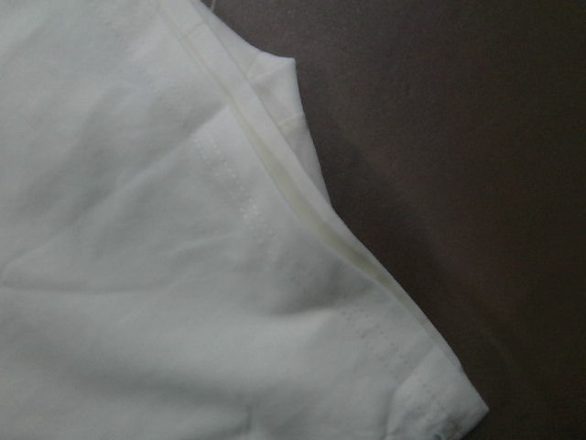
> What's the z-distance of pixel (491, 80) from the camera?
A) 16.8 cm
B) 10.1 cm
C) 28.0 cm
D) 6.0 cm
A) 16.8 cm
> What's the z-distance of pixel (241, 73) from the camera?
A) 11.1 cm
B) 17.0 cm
B) 17.0 cm
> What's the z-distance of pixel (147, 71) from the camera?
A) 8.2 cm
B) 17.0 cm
B) 17.0 cm
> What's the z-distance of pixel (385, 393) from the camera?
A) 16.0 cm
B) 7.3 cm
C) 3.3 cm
A) 16.0 cm
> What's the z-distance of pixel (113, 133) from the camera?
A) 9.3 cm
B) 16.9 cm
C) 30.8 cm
B) 16.9 cm
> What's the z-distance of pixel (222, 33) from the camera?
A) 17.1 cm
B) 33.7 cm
A) 17.1 cm
